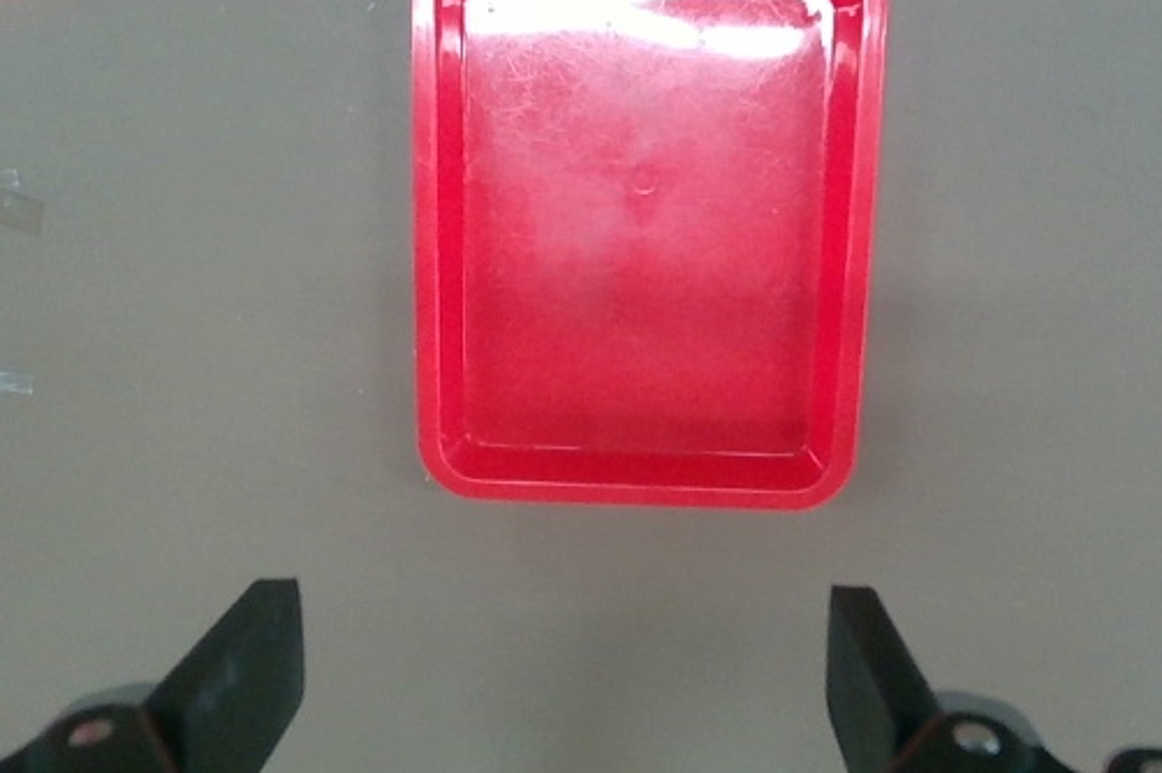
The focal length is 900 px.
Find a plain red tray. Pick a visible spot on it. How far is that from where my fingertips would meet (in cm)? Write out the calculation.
Where the fingertips would meet: at (574, 605), depth ≈ 16.4 cm
Plain red tray: at (644, 135), depth ≈ 53.4 cm
Ahead = object depth - fingertip depth = 53.4 - 16.4 = 37.0 cm
Right of the fingertips ≈ 1.8 cm
Down from the fingertips ≈ -14.5 cm
Straight-line distance = sqrt(ahead^2 + right^2 + down^2) = sqrt(37.0^2 + 1.8^2 + (-14.5)^2) = 39.8 cm
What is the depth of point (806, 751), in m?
0.603
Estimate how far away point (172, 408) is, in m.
0.576
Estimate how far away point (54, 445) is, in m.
0.583
